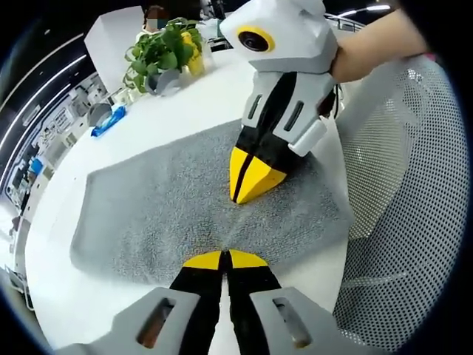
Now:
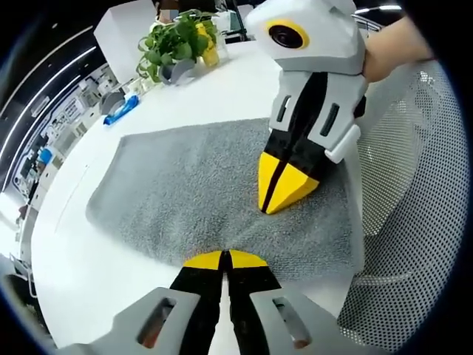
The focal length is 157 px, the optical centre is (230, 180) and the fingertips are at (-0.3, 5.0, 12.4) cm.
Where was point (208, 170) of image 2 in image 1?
[181, 183]
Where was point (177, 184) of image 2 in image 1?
[155, 204]
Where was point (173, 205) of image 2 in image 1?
[157, 225]
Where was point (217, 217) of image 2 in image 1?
[204, 222]
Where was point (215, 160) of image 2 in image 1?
[185, 173]
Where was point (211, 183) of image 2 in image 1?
[187, 195]
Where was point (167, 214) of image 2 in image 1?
[153, 235]
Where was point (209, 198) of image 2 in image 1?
[190, 208]
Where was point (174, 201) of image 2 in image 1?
[156, 221]
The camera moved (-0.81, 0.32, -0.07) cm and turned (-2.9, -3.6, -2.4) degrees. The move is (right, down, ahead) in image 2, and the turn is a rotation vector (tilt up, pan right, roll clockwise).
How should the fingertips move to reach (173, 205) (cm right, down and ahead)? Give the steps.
Match in image 1: (157, 225)
Lens distortion: too large to triangulate
Depth by eye ≈ 15.1 cm
Right of the camera ≈ -5.8 cm
Down from the camera ≈ 2.6 cm
From the fingertips = (right, down, depth) − fingertips = (-5.8, 2.6, 15.1) − (-0.3, 5.0, 12.4) = (-5.5, -2.4, 2.7) cm
If I closed now, would that point be between the fingertips? no
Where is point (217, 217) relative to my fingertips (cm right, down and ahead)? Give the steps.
Match in image 1: (204, 222)
Lens distortion: small
Corrected for the turn = (204, 222) rotated by (2.9, 3.6, 2.4) degrees = (213, 212)
Disparity in y = 212 − 217 = -5 px, too small to triangulate
Depth by eye ≈ 13.5 cm
Right of the camera = (x − centre x) × depth ÷ focal length = (217 − 230) × 13.5 ÷ 157 = -1.1 cm
Down from the camera = (y − centre y) × depth ÷ focal length = (217 − 180) × 13.5 ÷ 157 = 3.2 cm
From the fingertips = (right, down, depth) − fingertips = (-1.1, 3.2, 13.5) − (-0.3, 5.0, 12.4) = (-0.8, -1.8, 1.1) cm
If I closed now, would that point be between the fingertips? maybe
